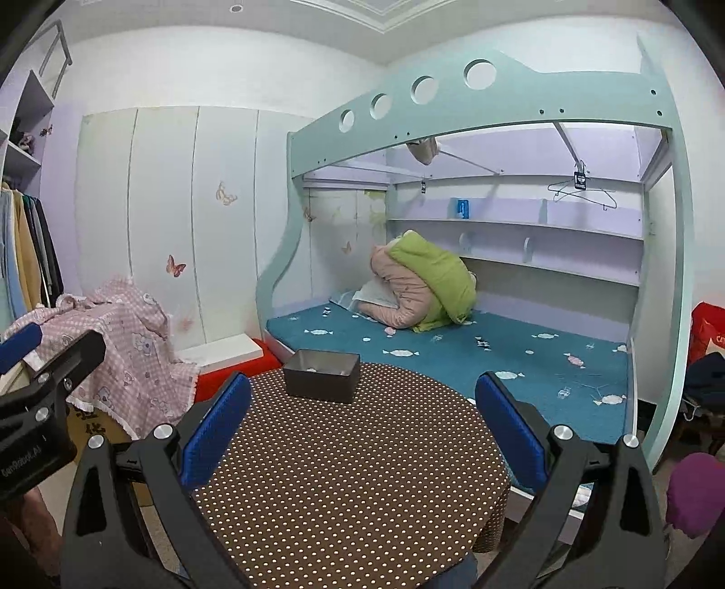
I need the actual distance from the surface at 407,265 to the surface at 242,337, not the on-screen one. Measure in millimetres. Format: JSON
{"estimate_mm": 1094}
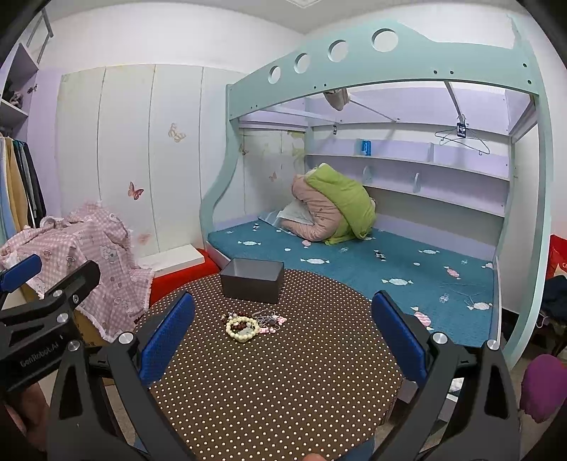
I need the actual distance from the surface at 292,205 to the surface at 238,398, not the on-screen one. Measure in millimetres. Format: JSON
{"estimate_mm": 1561}
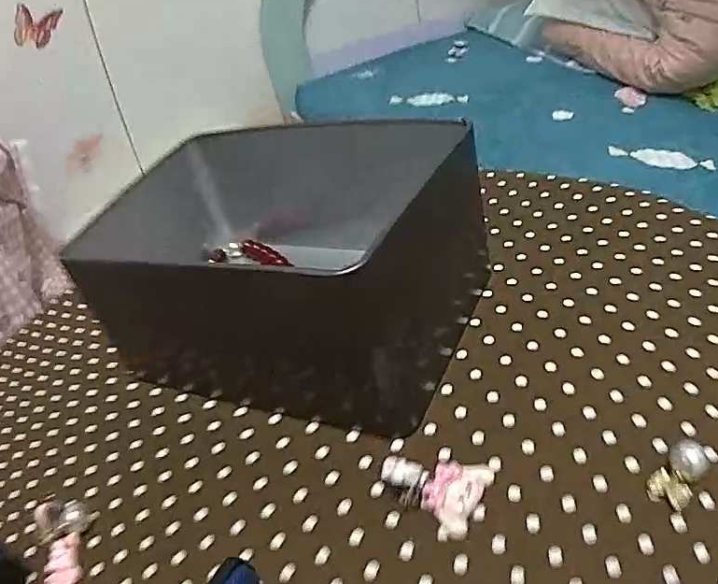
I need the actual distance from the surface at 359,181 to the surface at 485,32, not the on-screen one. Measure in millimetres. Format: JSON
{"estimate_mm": 1410}
